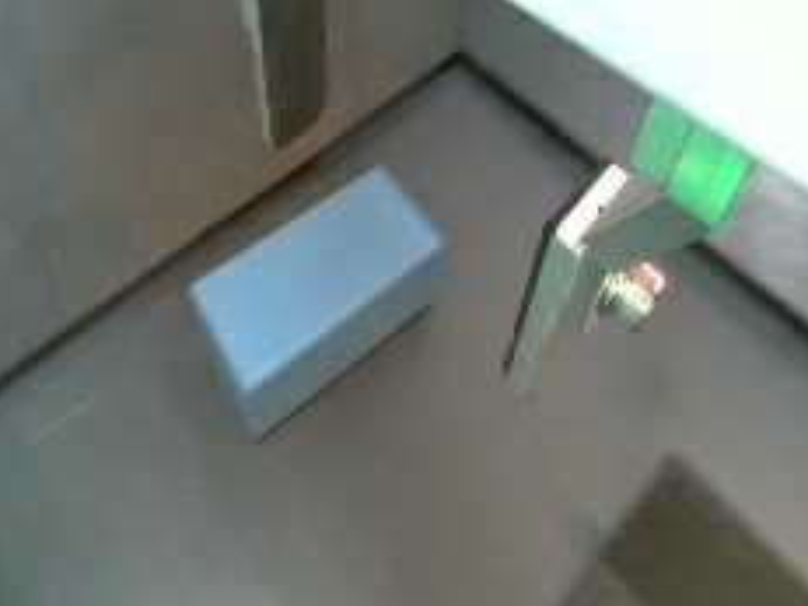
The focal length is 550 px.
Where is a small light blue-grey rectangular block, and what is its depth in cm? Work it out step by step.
Pixel: (281, 320)
Opposite edges: (221, 364), (430, 224)
Apparent span = sqrt((430 - 221)^2 + (364 - 224)^2) = 252 px
True span: about 10.4 cm
Distance from the camera = focal length * true span / apparent span = 550 * 10.4 / 252 = 22.7 cm
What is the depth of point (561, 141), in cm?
32.6
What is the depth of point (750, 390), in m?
0.253
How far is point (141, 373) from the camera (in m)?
0.245
